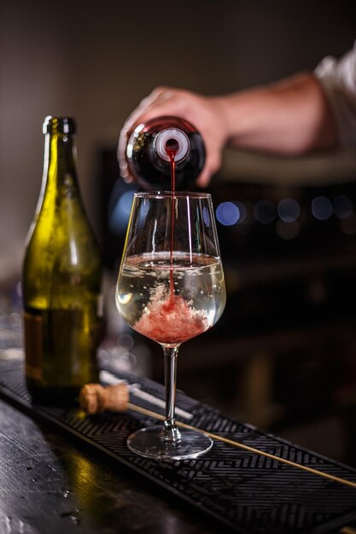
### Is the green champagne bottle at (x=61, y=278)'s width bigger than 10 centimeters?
No

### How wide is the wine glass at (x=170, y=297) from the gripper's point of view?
About 9.2 centimeters across.

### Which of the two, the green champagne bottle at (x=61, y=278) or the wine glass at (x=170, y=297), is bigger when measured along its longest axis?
It'd be the green champagne bottle.

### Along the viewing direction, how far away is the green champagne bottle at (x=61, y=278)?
Around 103.5 centimeters.

